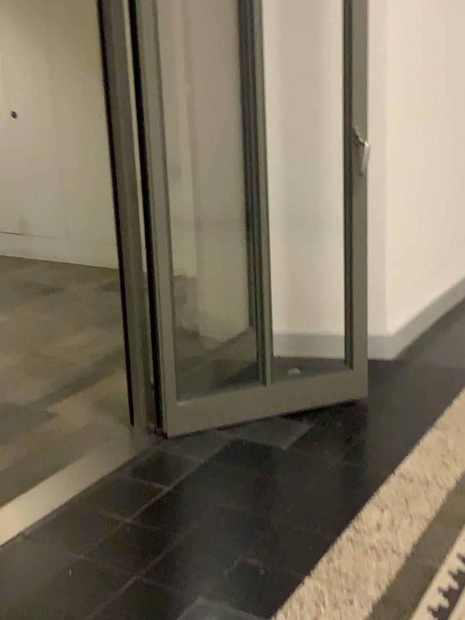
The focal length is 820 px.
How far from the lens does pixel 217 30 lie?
3453 mm

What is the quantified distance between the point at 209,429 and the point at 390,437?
0.65 meters

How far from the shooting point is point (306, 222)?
3638mm

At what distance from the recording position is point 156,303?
2.99m

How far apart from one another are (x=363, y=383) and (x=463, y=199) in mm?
1743

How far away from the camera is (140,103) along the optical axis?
2.72 meters

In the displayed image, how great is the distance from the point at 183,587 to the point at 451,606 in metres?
0.68

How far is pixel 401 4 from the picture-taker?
353 cm

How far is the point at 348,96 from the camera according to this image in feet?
9.57

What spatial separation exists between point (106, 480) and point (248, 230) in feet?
3.21

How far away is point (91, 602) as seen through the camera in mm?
2105

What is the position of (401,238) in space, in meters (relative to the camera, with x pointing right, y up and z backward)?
(0.81, 0.34, -3.87)

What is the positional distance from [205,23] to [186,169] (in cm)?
66

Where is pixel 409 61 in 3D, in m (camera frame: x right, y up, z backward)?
(0.81, 1.14, -3.67)

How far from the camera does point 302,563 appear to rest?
2209 millimetres

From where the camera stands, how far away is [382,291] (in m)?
3.75

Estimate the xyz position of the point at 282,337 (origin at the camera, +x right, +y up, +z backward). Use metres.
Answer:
(0.23, -0.13, -3.73)
